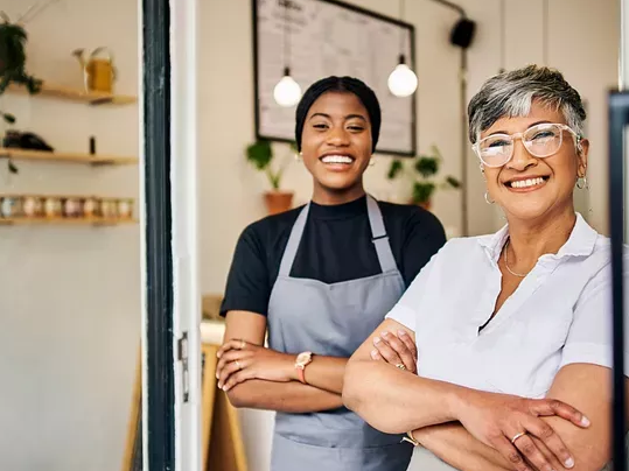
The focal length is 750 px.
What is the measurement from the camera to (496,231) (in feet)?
4.72

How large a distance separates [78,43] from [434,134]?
1.77 meters

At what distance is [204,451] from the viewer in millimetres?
2668

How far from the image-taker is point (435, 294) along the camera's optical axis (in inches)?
59.2

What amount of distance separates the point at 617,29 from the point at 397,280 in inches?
28.2

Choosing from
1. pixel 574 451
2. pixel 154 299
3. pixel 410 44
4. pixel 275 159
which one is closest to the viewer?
pixel 574 451

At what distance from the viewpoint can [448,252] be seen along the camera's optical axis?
158cm

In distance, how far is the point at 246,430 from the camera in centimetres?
242

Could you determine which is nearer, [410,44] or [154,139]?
[154,139]

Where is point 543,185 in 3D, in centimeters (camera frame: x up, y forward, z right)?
(9, 133, 41)

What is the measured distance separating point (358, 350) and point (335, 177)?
47 centimetres

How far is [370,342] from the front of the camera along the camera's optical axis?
1568 mm

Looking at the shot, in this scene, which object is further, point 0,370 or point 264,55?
point 264,55

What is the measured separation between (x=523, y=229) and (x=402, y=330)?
33 cm

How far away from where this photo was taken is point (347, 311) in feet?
5.88

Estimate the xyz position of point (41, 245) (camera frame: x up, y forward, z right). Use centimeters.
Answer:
(-4, 300, -108)

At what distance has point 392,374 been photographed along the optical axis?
143cm

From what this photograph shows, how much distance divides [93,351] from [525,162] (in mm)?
2259

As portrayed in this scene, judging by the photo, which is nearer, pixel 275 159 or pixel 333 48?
pixel 333 48

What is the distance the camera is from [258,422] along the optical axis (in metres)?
2.33

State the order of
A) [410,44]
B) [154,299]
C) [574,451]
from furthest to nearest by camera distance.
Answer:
[410,44]
[154,299]
[574,451]

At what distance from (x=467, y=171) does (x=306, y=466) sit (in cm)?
84

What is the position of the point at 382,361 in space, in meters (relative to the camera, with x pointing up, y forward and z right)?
(-0.25, 1.48, 0.14)
